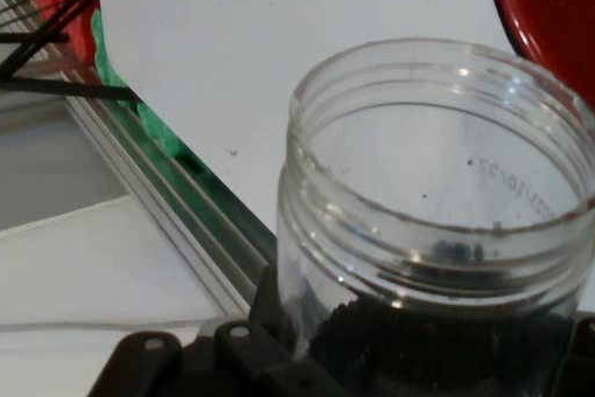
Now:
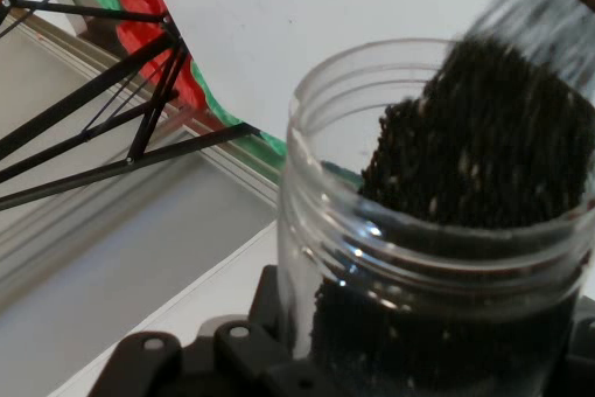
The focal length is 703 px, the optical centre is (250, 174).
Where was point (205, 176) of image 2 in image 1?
[64, 131]
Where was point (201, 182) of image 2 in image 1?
[57, 134]
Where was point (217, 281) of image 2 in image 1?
[36, 236]
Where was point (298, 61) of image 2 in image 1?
[207, 41]
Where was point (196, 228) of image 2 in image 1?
[34, 177]
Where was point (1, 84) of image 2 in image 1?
out of view
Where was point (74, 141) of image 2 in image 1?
out of view
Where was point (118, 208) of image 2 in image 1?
out of view
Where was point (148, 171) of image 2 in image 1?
[6, 102]
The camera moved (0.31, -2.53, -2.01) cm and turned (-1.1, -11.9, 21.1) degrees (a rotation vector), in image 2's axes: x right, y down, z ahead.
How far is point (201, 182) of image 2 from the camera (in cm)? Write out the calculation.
In image 1: (57, 134)
Lens distortion: small
With the camera's turn undone = (57, 134) rotated by (1.1, 11.9, -21.1) degrees = (201, 166)
Parallax in y = 166 - 182 = -16 px
Pixels from centre = 166 - 174 = -8 px
Depth = (focal length * move down - pixels from centre * move ahead) / parallax = (703 * (-2.53) - (-8) * (-2.01)) / (-16) = (-1778.59 - 16.08) / (-16) = -1794.67 / (-16) = 112.2 cm
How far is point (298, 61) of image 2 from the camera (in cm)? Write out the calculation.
In image 1: (207, 41)
Lens distortion: small
With the camera's turn undone = (207, 41) rotated by (1.1, 11.9, -21.1) degrees = (303, 25)
Parallax in y = 25 - 61 = -36 px
Pixels from centre = 25 - 174 = -149 px
Depth = (focal length * move down - pixels from centre * move ahead) / parallax = (703 * (-2.53) - (-149) * (-2.01)) / (-36) = (-1778.59 - 299.49) / (-36) = -2078.08 / (-36) = 57.7 cm
